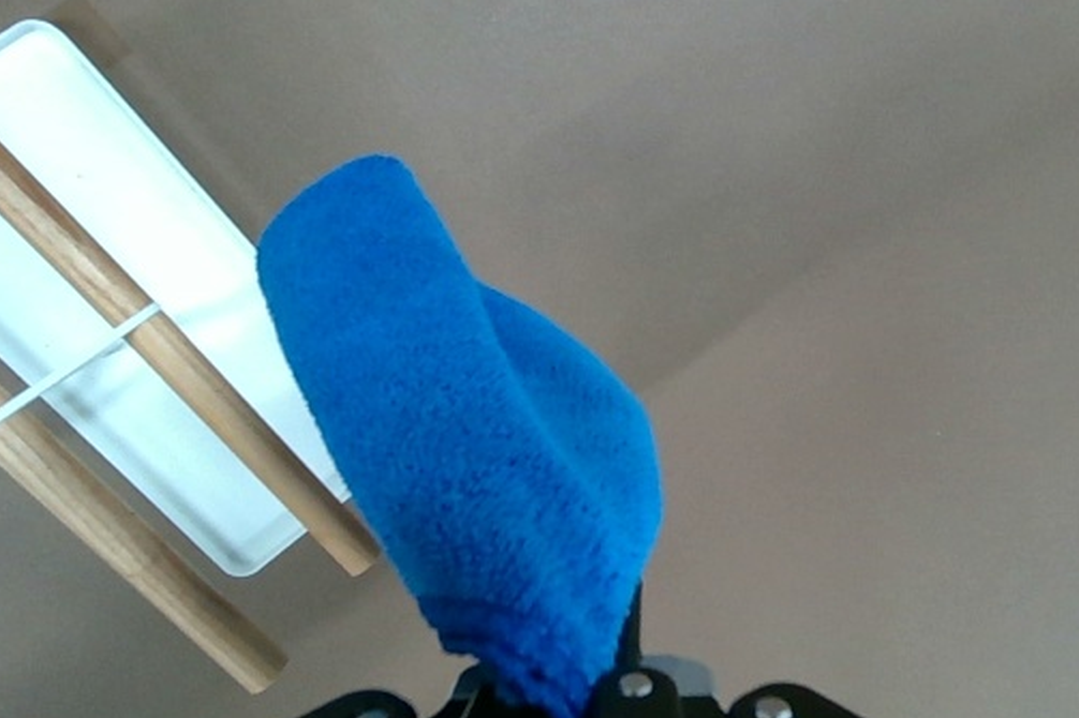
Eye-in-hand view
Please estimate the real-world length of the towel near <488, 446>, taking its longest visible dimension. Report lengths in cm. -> Around 9.9 centimetres.
